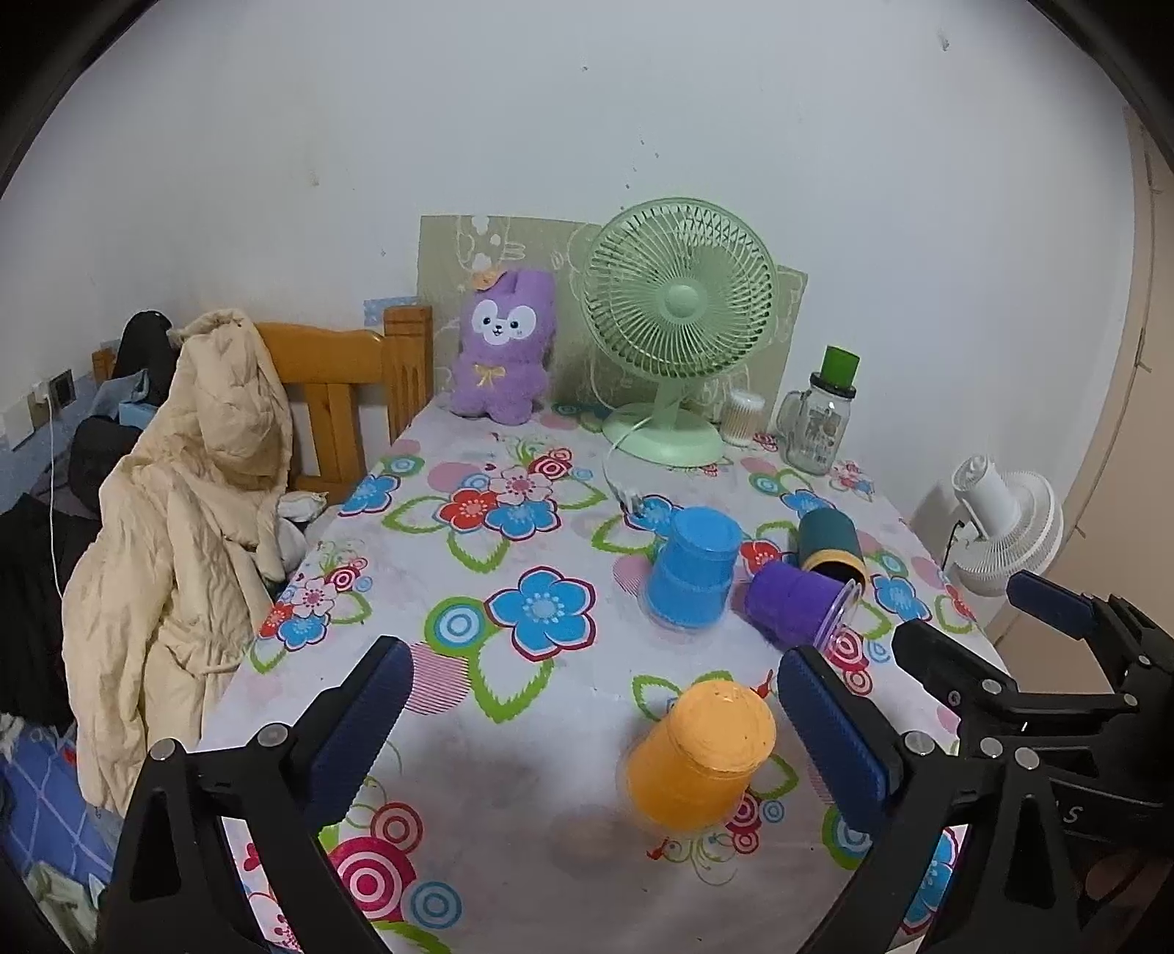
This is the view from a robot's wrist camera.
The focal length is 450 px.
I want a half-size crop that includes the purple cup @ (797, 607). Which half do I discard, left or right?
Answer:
left
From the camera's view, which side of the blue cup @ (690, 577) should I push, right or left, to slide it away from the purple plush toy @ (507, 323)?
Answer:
left
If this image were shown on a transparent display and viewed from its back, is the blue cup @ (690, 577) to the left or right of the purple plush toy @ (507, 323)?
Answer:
left
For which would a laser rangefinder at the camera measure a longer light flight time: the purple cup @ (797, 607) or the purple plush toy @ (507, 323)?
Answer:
the purple plush toy
